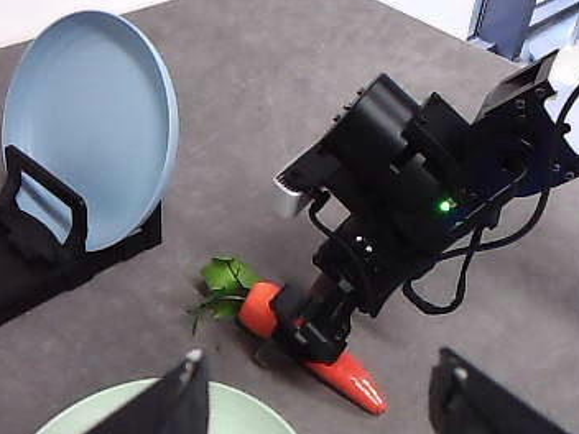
(1) Work out whether pixel column 349, row 60 or pixel column 296, row 372 is the more distant one.
Solution: Pixel column 349, row 60
(2) Tell me the distance between pixel column 296, row 372 and pixel column 107, row 127.
Solution: 26.2 centimeters
(3) I need to know if pixel column 528, row 73 is closer than 23 centimeters to the camera.
Solution: No
